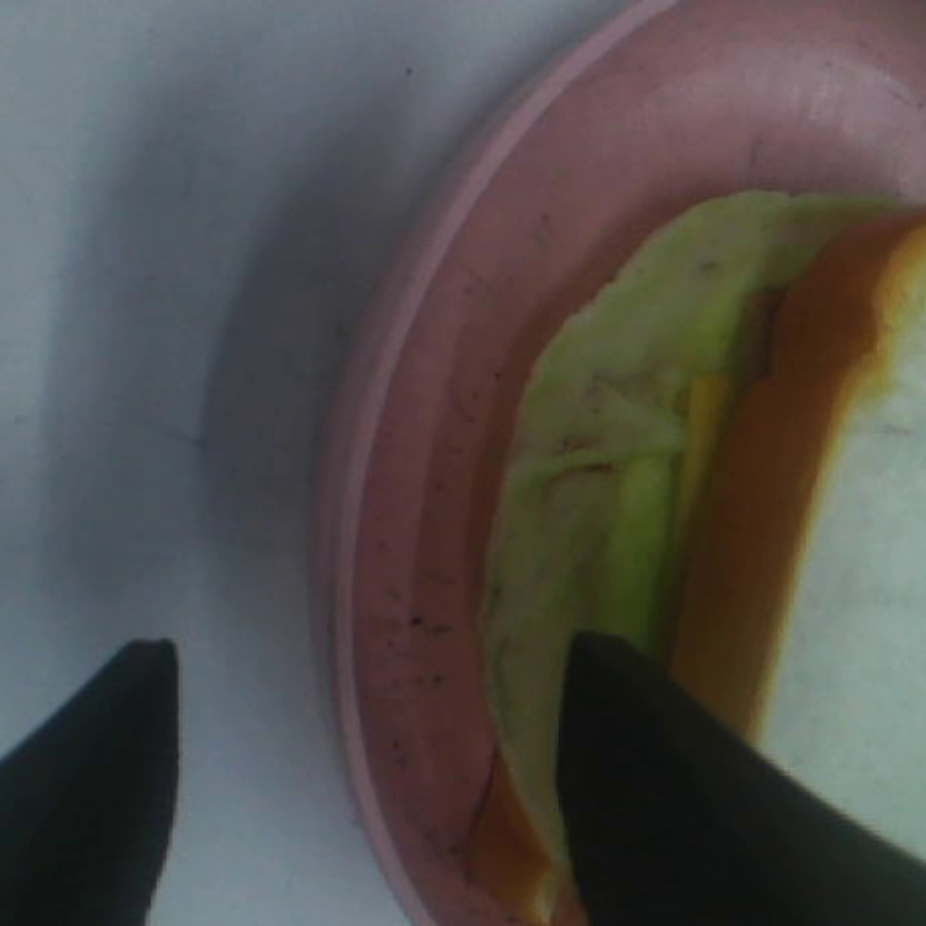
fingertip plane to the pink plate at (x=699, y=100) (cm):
8.7
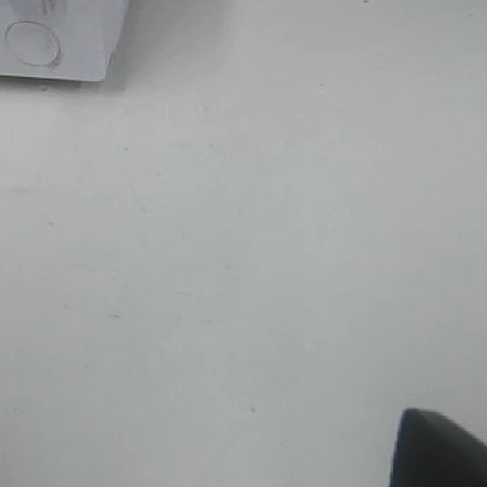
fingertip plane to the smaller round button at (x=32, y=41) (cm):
39.2
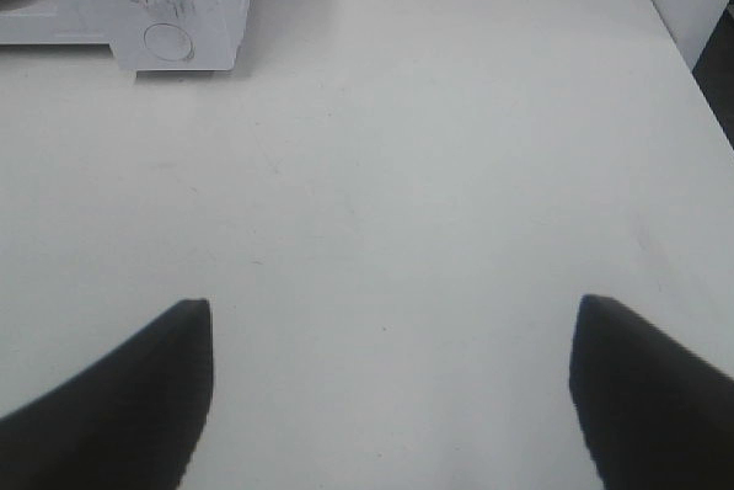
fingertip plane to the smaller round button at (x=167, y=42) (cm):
39.2
